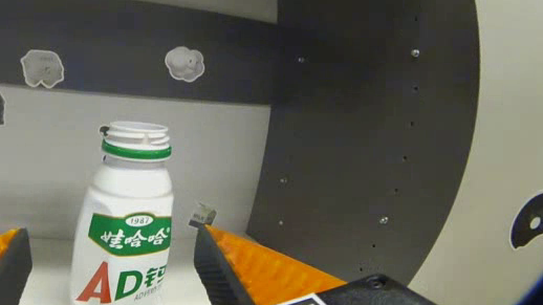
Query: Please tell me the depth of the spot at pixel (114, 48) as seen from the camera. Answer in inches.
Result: 12.0 inches.
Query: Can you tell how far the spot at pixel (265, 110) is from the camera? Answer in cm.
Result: 43.6 centimetres.
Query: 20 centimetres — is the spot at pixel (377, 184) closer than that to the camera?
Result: No.
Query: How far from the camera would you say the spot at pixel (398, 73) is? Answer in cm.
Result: 27.8 centimetres.
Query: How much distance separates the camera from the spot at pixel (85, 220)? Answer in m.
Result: 0.158 metres.
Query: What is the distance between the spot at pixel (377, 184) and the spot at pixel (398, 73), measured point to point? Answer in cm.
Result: 10.8 centimetres.
